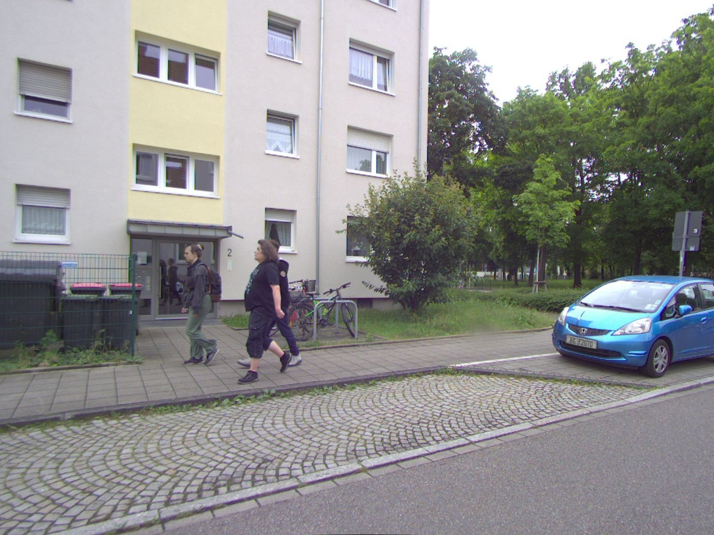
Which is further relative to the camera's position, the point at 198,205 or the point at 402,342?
the point at 198,205

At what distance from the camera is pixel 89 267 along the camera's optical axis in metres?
10.6

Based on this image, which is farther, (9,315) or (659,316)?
(659,316)

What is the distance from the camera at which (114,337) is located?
22.3ft

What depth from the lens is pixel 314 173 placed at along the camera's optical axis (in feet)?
44.3

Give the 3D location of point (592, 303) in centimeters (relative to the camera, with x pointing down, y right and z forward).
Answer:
(60, 405, 745)

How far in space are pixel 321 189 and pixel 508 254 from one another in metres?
33.8

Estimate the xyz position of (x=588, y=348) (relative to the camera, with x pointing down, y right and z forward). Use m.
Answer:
(1.27, 3.77, 7.06)

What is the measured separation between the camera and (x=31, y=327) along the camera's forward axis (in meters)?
6.22

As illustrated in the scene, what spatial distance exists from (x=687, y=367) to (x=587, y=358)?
1.54 metres

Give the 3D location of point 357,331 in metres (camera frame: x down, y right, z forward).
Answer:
(1.36, 0.02, 9.69)

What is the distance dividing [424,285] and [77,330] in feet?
25.2

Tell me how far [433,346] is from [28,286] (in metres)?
6.46

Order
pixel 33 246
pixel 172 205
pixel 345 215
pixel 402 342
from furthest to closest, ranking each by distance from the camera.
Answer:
1. pixel 345 215
2. pixel 172 205
3. pixel 33 246
4. pixel 402 342

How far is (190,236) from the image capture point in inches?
476

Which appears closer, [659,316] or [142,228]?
[659,316]

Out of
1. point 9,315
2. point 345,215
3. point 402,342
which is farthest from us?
point 345,215

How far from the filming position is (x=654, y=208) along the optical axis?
22.2 m

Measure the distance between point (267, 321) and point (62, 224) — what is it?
7698mm

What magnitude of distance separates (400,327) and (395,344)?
1466 millimetres

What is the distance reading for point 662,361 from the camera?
6813mm

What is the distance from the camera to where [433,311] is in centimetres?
1240

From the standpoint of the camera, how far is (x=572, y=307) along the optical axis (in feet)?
24.7
